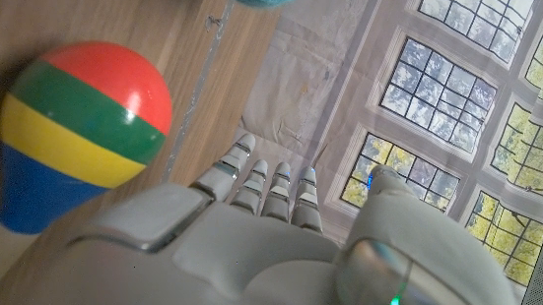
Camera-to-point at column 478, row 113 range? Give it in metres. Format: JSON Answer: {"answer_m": 0.517}
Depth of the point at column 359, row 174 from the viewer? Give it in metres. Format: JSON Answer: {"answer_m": 0.511}
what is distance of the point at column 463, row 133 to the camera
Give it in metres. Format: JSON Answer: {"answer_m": 0.515}
